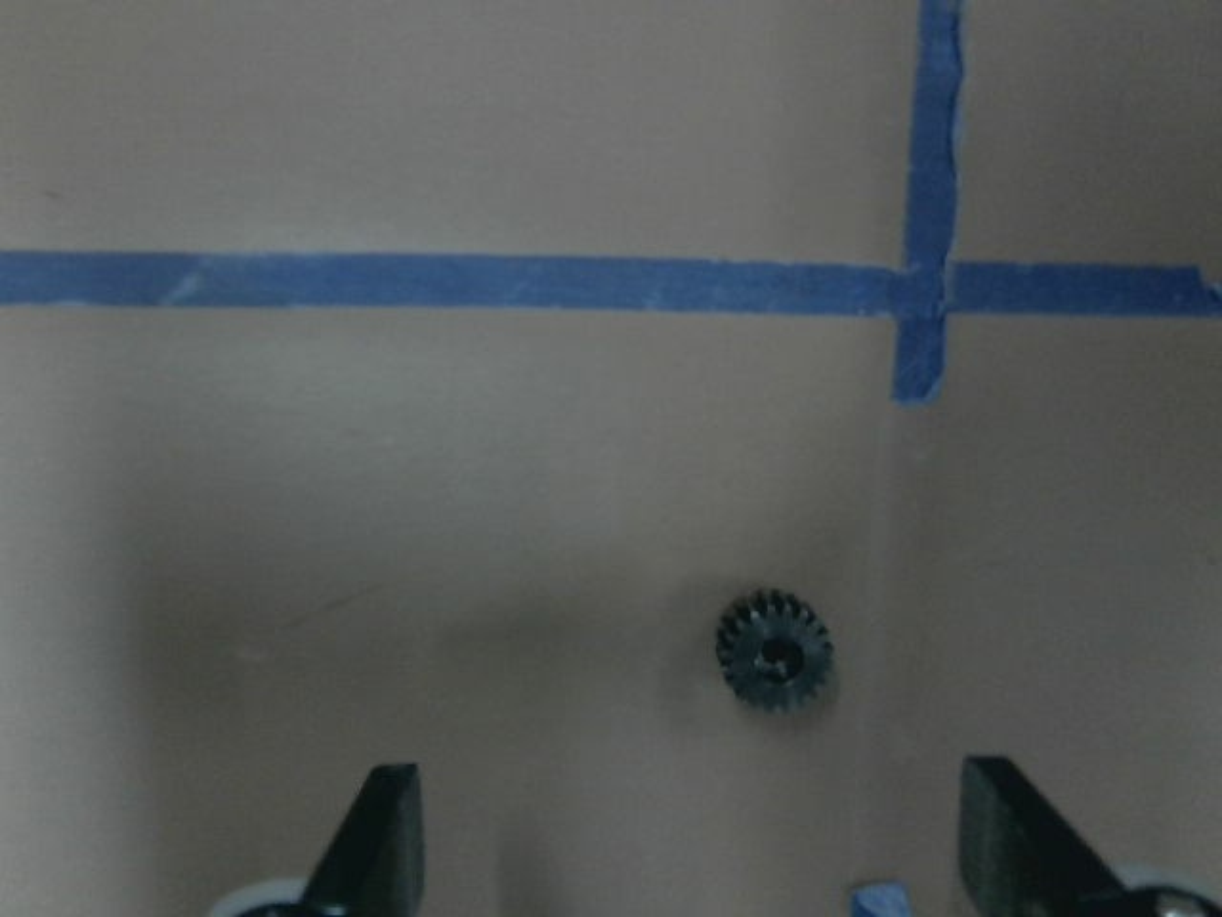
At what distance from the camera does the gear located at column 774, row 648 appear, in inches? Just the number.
6.8
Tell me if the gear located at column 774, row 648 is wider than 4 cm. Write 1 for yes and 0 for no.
0
